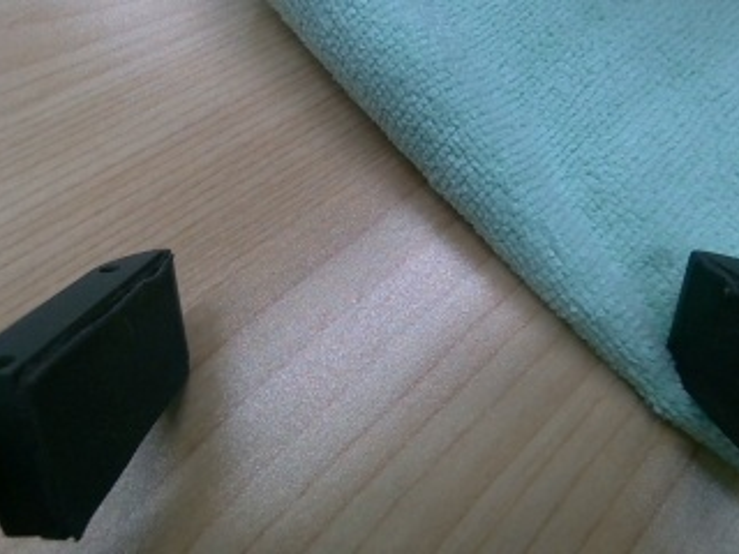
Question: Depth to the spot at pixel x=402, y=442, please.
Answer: About 0.091 m

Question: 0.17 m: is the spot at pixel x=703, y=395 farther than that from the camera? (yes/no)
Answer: No

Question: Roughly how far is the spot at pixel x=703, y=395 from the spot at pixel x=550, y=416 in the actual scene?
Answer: About 0.026 m

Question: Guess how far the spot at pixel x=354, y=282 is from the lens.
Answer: About 0.104 m

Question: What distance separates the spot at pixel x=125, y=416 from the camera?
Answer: About 0.072 m

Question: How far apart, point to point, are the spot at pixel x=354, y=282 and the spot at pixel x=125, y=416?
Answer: About 0.048 m

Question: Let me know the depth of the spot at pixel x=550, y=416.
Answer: About 0.092 m

